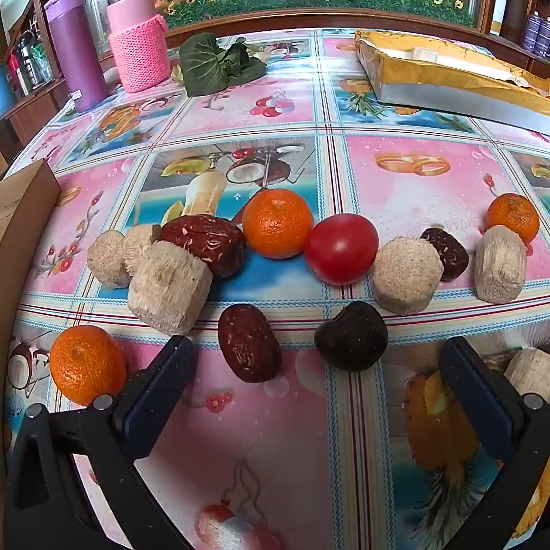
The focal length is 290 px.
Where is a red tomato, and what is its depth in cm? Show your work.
Pixel: (342, 248)
Edge pixels: (328, 284), (353, 214)
Size in the image = sqrt((353 - 328)^2 + (284 - 214)^2) = 74 px
Actual size ≈ 3.1 cm
Distance = focal length * actual size / size in the image = 290 * 3.1 / 74 = 12.1 cm
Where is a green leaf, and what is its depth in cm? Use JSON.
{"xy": [211, 64], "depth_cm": 25.7}
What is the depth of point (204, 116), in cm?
23.1
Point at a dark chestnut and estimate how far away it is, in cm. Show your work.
Pixel: (351, 335)
Edge pixels: (326, 361), (382, 318)
Size in the image = sqrt((382 - 326)^2 + (361 - 318)^2) = 71 px
Actual size ≈ 2.5 cm
Distance = focal length * actual size / size in the image = 290 * 2.5 / 71 = 10.2 cm
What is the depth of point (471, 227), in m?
0.152
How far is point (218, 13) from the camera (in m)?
0.839
